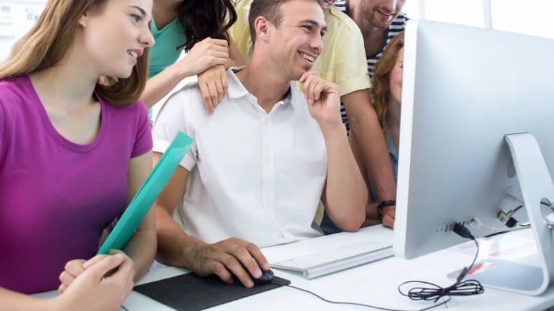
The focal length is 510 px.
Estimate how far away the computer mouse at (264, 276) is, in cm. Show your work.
Edge pixels: (253, 281), (273, 273)
Real size ≈ 4.2 cm
Size in the image = √((273 − 253)² + (281 − 273)²) = 22 px
Distance from the camera = focal length × real size / size in the image = 510 × 4.2 / 22 = 97.4 cm
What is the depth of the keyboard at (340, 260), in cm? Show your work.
Edge pixels: (284, 271), (392, 245)
Real size ≈ 23.9 cm
Size in the image = √((392 − 284)² + (271 − 245)²) = 111 px
Distance from the camera = focal length × real size / size in the image = 510 × 23.9 / 111 = 109.8 cm
